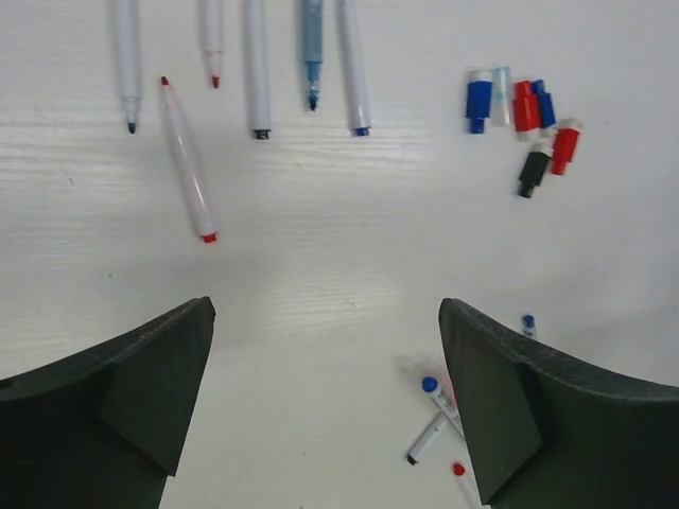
After going 14 centimeters forward, am I still short of the stubby red plastic pen cap at pixel 567,140?
Yes

fingertips—the small blue pen cap at pixel 430,382 distance? In cm, please. No need to be exact. Leave out the unit.
17

How far must I push the gripper forward so the fingertips line up with the white pen at pixel 185,148? In cm, please. No need to be exact. Leave out the unit.
10

How far must I translate sideways so my jaws align with the stubby red plastic pen cap at pixel 567,140? In cm, please. No need to be exact. Leave out the unit. Positive means right.
+17

